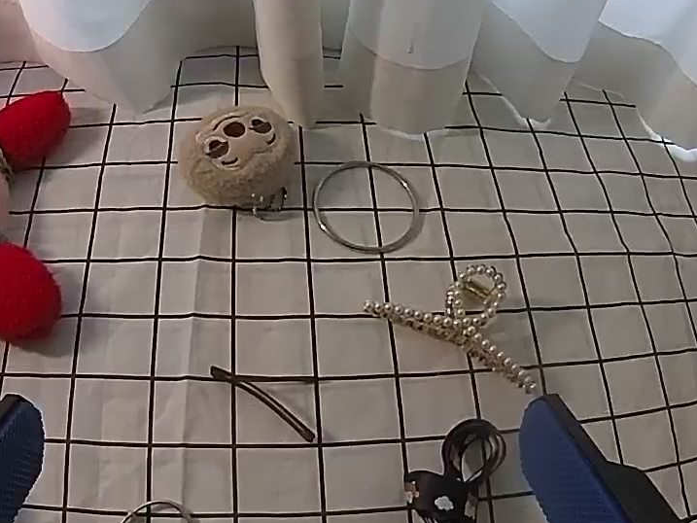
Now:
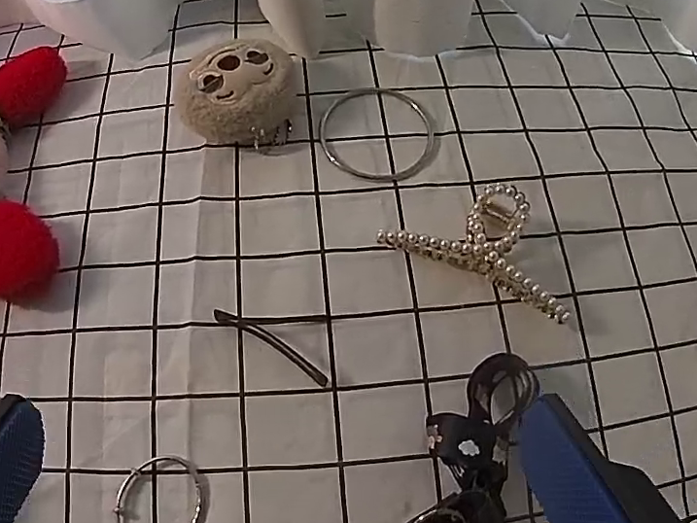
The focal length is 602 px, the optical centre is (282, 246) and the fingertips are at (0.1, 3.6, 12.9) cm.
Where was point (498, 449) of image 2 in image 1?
[469, 504]
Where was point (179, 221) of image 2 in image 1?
[177, 277]
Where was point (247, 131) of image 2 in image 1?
[247, 197]
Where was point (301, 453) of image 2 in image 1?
[287, 502]
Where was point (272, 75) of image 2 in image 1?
[274, 145]
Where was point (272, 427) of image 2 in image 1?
[261, 477]
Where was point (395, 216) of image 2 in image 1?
[380, 287]
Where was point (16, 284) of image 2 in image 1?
[20, 327]
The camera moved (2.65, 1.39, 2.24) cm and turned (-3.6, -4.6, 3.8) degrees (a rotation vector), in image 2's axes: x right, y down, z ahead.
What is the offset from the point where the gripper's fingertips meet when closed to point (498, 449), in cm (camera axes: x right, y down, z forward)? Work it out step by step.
In image 1: (469, 504)
Lens distortion: too large to triangulate
Depth by eye: about 25.3 cm
Right of the camera: about 9.9 cm
Down from the camera: about 9.3 cm
Offset = (right, down, depth) - fingertips = (9.9, 9.3, 25.3) - (0.1, 3.6, 12.9) = (9.8, 5.7, 12.4) cm
Between the fingers? no
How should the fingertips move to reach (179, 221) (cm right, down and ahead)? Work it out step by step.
In image 1: (177, 277)
Lens distortion: small
With the camera's turn undone = (177, 277) rotated by (3.6, 4.6, -3.8) degrees = (227, 244)
Parallax in x = 227 - 179 = 48 px
Pixels from centre = 227 - 282 = -55 px
Depth = (focal length * move right - pixels from centre * move ahead) / parallax = (602 * 2.65 - (-55) * 2.24) / 48 = (1595.3 - (-123.2)) / 48 = 1718.5 / 48 = 35.8 cm
Right of the camera = (x - centre x) * depth / focal length = (179 - 282) * 35.8 / 602 = -6.1 cm
Down from the camera = (y - centre y) * depth / focal length = (221 - 246) * 35.8 / 602 = -1.5 cm
Offset = (right, down, depth) - fingertips = (-6.1, -1.5, 35.8) - (0.1, 3.6, 12.9) = (-6.2, -5.1, 22.9) cm
Between the fingers? no
